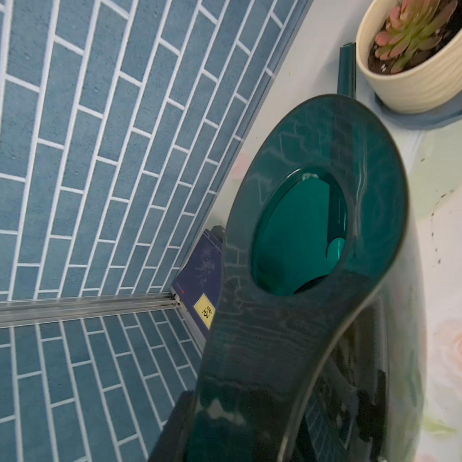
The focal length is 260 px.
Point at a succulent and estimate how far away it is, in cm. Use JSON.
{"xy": [415, 21], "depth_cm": 25.7}
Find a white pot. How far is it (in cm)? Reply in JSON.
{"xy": [415, 90], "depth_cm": 27.7}
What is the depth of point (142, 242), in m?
0.583
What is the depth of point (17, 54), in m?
0.307
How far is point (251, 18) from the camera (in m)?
0.418
